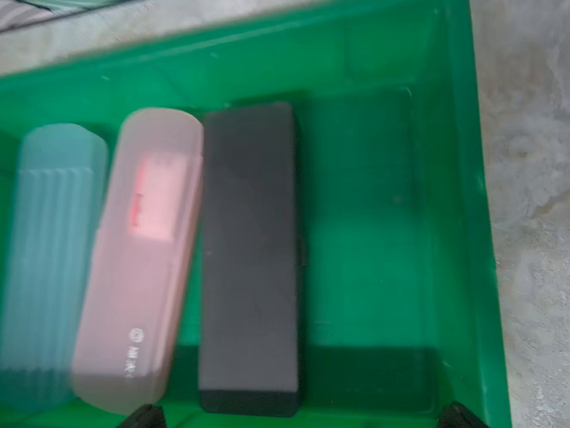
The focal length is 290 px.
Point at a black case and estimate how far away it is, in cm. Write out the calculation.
Location: (249, 259)
Edge pixels: (202, 258), (299, 259)
Apparent span = √((299 - 202)² + (259 - 258)²) = 97 px
Real span ≈ 6.8 cm
Distance = focal length × real span / apparent span = 290 × 6.8 / 97 = 20.3 cm
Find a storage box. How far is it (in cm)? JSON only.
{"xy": [475, 224], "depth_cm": 13.1}
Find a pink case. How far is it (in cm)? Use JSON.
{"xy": [139, 268], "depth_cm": 22.2}
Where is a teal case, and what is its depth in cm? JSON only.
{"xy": [50, 268], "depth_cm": 24.2}
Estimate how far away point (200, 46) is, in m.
0.186
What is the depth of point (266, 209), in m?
0.193
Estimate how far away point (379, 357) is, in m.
0.196
